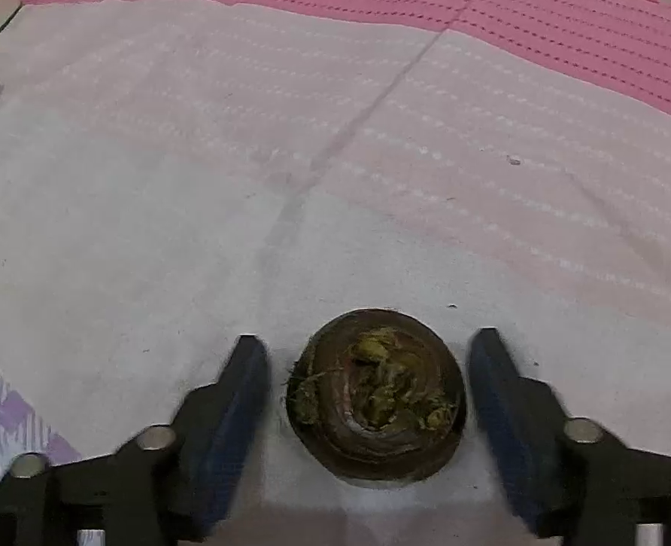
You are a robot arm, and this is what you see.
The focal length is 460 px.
Q1. In the actual world, the brown fruit near x=378, y=407 is how far from the cloth near x=235, y=199? No need to be exact. Write numbers in words.
A1. ten centimetres

Q2. The cloth near x=235, y=199 is less than 40 centimetres from camera, true? Answer yes or no.
A2. yes

Q3. What distance is the brown fruit near x=378, y=407 from the camera at? No need to be exact. Write numbers in words.
A3. ten centimetres

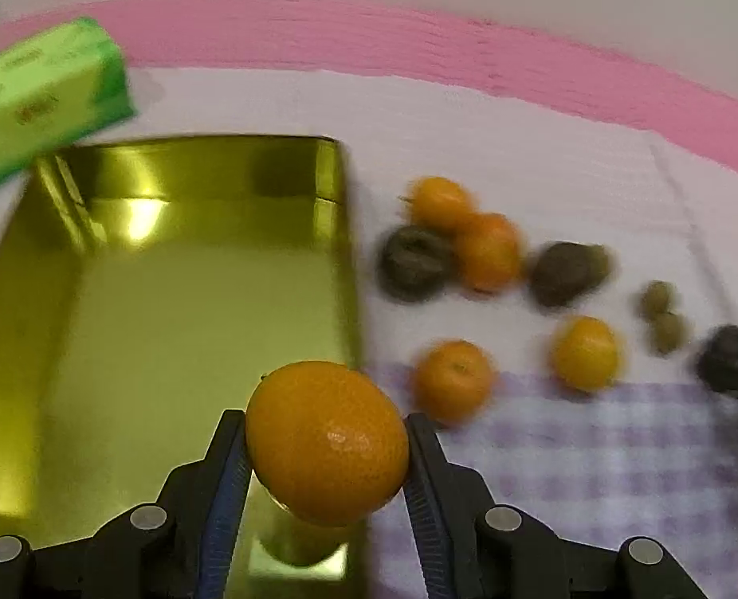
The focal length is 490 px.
Q4. In the actual world, the gold tin near x=18, y=396 is how far from the large orange near x=327, y=444? No need to be exact. Write numbers in words.
A4. nineteen centimetres

Q5. The large orange near x=327, y=444 is less than 23 centimetres from camera, true? Answer yes or no.
A5. yes

Q6. What distance is the gold tin near x=18, y=396 from the camera at? No need to be exact. Write numbers in words.
A6. nineteen centimetres

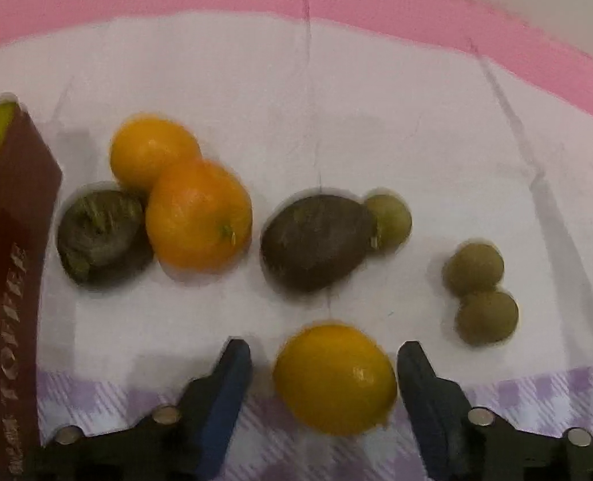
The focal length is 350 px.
Q7. In the actual world, the spot at pixel x=547, y=279 is how far from the orange near x=334, y=378? No need to be exact. Write numbers in words.
A7. thirteen centimetres

Q8. The spot at pixel x=368, y=35 is less than 16 centimetres from camera, true? Answer yes or no.
A8. no

Q9. What distance is the orange near x=334, y=378 from the camera at? No need to be exact. Write numbers in words.
A9. nine centimetres

